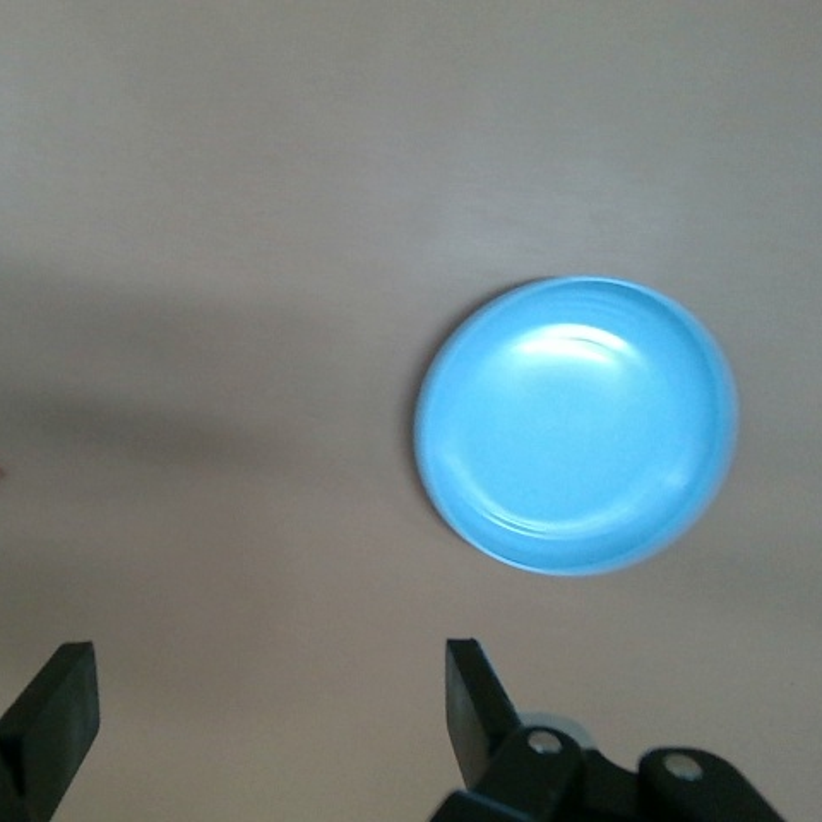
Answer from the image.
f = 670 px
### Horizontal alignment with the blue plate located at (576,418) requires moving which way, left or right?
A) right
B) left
A

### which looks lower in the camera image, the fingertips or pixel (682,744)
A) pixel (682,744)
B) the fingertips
A

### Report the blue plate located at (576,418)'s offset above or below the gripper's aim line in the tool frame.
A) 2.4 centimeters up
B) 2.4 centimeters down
A

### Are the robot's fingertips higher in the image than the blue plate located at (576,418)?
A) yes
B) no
B

